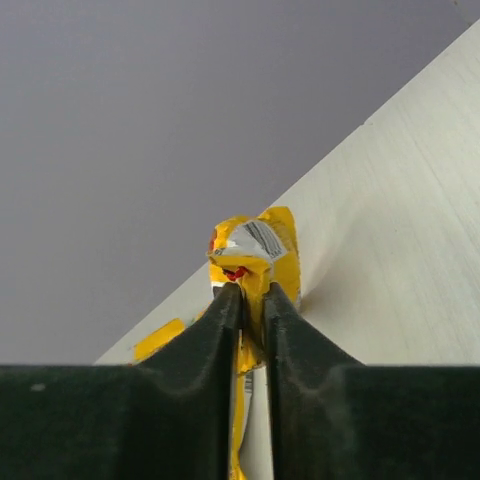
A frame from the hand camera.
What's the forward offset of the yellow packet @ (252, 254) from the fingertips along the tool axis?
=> Approximately 0.6 cm.
